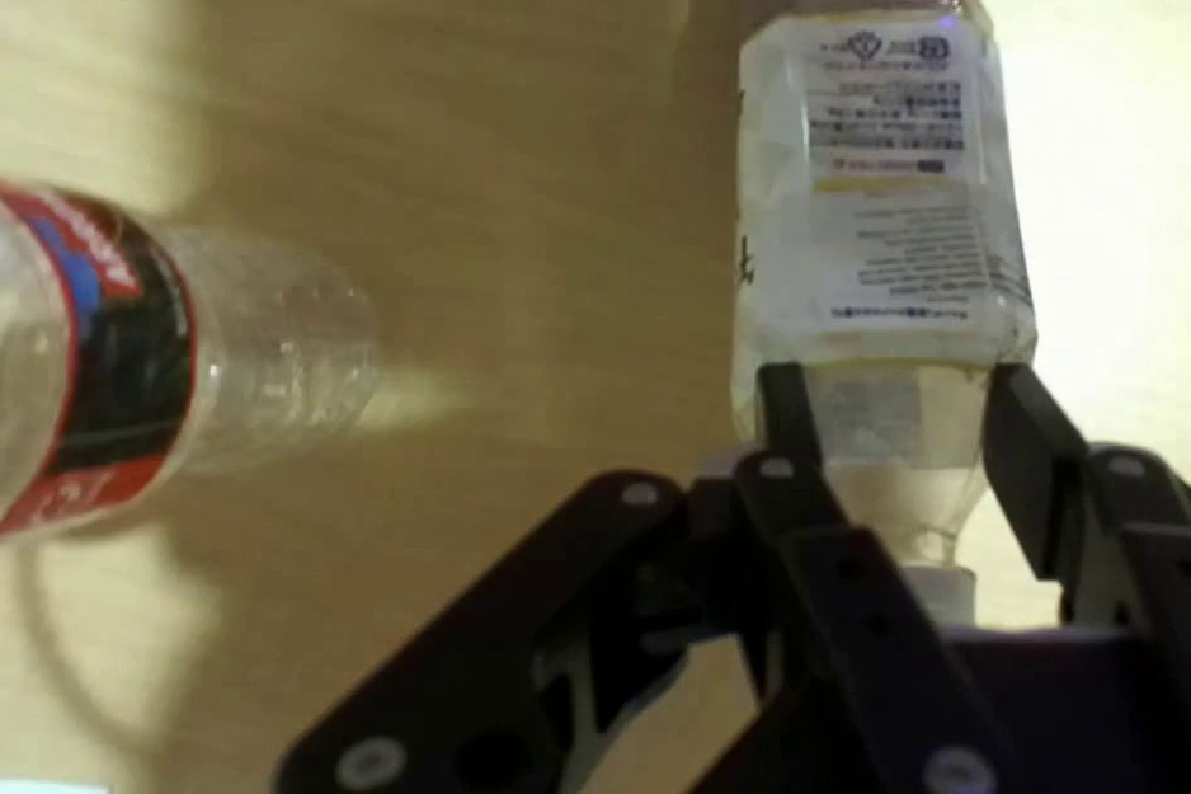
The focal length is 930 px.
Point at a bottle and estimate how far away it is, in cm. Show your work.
Position in the image: (884, 300)
Opposite edges: (739, 246), (1021, 252)
Apparent size = √((1021 − 739)² + (252 − 246)²) = 282 px
Real size ≈ 5.4 cm
Distance = focal length × real size / apparent size = 930 × 5.4 / 282 = 17.8 cm
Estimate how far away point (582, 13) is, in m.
0.305
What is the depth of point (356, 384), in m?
0.287
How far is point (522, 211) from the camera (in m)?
0.304
